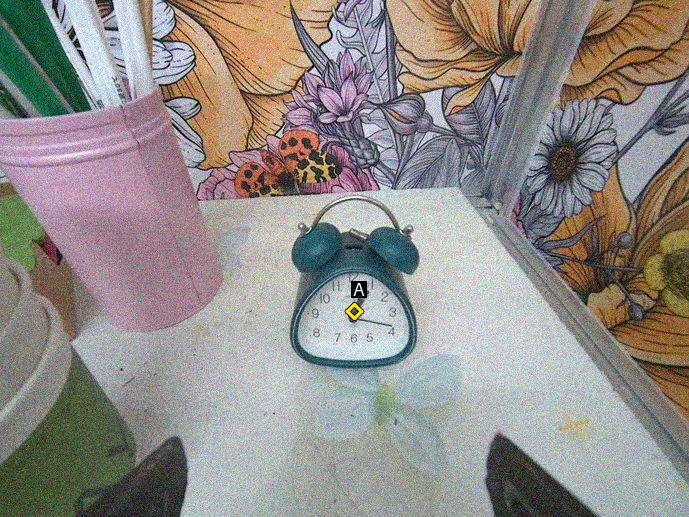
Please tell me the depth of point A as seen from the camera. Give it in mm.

approx. 204 mm

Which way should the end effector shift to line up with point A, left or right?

right

